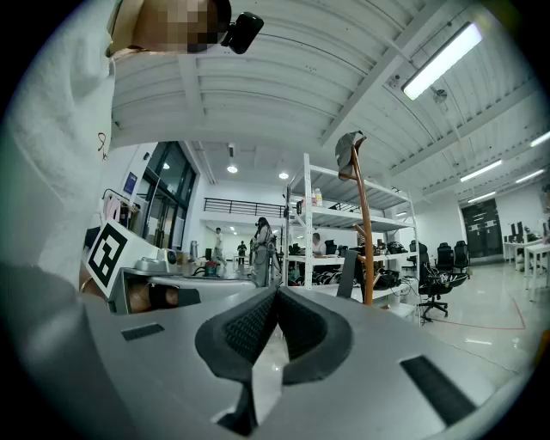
Point to any pole, then give the depth in metres. Answer: (x=367, y=228), 0.48 m
Tell me the distance from the viewpoint to the spot at pixel (x=330, y=287). (Unit: metres) Answer: 1.44 m.
